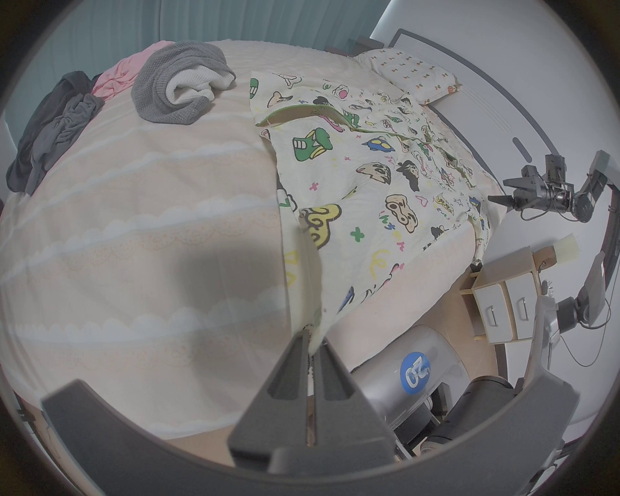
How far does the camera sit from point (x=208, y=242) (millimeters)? 105
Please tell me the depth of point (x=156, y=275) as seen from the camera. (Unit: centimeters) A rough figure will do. 9
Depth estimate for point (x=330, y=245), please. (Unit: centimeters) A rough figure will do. 8
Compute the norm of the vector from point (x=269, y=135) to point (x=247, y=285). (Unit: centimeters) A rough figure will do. 15
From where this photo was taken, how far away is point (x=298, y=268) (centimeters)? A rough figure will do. 11
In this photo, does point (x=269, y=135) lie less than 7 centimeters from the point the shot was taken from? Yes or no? No.
